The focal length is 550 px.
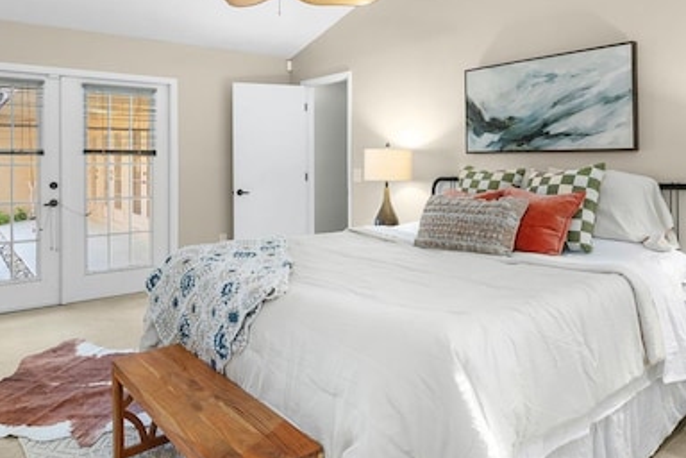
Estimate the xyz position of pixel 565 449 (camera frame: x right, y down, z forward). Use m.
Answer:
(0.76, 0.74, 1.95)

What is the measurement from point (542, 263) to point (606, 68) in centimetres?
141

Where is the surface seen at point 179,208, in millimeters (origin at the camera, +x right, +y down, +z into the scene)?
(-1550, -213, 5322)

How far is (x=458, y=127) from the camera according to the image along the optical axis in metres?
4.06

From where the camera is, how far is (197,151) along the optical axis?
537cm

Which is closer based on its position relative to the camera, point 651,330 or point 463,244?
point 651,330

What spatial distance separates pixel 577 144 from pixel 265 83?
3458 mm

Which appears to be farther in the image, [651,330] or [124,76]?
[124,76]

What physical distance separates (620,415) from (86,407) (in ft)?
8.12

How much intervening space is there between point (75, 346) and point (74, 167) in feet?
5.59

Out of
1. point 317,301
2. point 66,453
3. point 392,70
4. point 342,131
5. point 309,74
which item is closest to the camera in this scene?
point 317,301

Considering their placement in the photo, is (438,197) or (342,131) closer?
(438,197)

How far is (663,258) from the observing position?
8.66ft

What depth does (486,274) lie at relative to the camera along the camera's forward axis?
2.29m

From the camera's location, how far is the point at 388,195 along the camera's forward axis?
4.56 metres

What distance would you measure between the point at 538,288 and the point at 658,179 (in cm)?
149

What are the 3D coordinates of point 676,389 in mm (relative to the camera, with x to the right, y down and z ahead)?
(1521, 719, 2581)

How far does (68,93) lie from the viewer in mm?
4697

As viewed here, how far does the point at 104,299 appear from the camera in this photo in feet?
16.6

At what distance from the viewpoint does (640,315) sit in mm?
2218

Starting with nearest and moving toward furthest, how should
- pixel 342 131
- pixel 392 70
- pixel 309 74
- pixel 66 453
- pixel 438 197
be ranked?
pixel 66 453 < pixel 438 197 < pixel 392 70 < pixel 309 74 < pixel 342 131

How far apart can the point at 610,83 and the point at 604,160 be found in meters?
0.45

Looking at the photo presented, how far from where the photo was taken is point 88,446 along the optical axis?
2.57m
